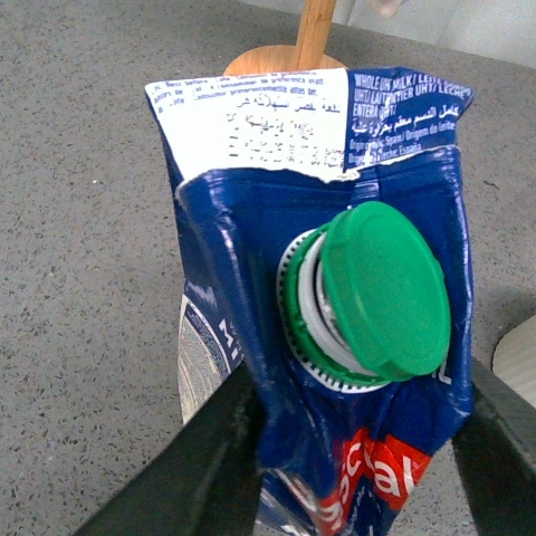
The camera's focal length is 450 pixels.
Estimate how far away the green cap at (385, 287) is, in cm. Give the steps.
True span: about 2.8 cm
Edge pixels: (359, 207), (415, 375)
Apparent span = sqrt((415 - 359)^2 + (375 - 207)^2) = 177 px
Depth = focal length * true span / apparent span = 450 * 2.8 / 177 = 7.1 cm
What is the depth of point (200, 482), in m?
0.062
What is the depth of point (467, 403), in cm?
7.8
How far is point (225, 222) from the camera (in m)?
0.071
